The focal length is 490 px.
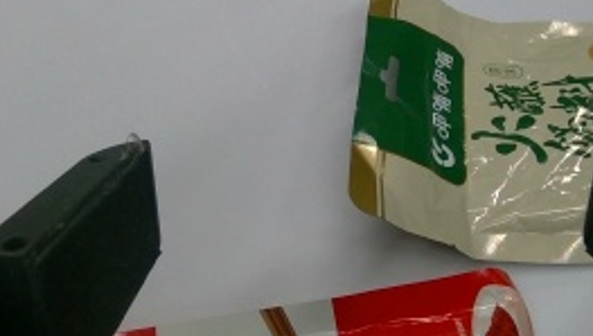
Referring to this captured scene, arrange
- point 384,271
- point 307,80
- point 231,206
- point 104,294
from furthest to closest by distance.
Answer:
point 307,80 > point 231,206 > point 384,271 > point 104,294

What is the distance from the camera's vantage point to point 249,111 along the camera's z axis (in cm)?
22.1

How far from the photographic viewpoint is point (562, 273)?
0.167m

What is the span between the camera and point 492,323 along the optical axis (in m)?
0.142

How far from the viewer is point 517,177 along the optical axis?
182 millimetres

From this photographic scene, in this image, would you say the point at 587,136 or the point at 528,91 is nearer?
the point at 587,136

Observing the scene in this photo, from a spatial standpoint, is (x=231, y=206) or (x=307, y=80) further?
(x=307, y=80)

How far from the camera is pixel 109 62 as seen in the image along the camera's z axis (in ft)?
0.813

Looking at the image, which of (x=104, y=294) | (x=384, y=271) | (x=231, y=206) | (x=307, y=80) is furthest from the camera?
(x=307, y=80)

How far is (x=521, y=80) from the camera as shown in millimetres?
210

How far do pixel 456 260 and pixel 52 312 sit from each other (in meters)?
0.140

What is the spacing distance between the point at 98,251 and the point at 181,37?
197 mm

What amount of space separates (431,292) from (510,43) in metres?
0.137

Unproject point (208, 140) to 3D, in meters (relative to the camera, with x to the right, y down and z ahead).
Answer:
(-0.038, -0.012, 0.214)

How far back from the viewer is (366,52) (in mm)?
196

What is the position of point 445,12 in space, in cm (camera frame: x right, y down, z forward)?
(7.1, -7.5, 22.7)

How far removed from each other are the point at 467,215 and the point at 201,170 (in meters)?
0.107

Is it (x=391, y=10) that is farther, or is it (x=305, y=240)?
(x=391, y=10)

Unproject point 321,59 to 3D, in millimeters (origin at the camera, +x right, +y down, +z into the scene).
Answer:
(12, -52, 234)

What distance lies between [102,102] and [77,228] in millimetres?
178

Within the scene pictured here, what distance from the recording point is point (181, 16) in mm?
261

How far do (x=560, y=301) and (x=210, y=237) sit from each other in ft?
0.409

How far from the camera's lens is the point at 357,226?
0.185 metres
